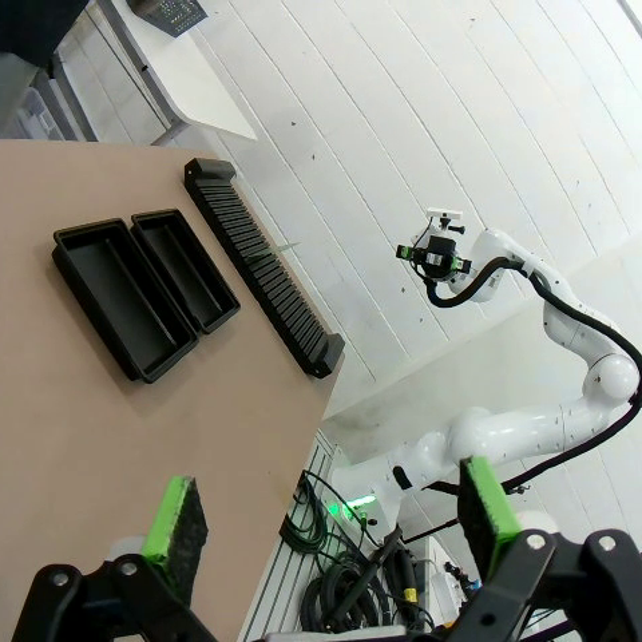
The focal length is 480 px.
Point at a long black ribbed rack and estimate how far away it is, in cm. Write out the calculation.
Location: (316, 351)
Opposite edges: (197, 159), (332, 371)
Size in pixels = sqrt((332 - 197)^2 + (371 - 159)^2) = 251 px
Physical size: about 47.2 cm
Distance = focal length * physical size / size in pixels = 480 * 47.2 / 251 = 90.3 cm
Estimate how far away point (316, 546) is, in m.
0.86
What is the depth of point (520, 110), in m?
1.75
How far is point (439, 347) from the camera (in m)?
2.04
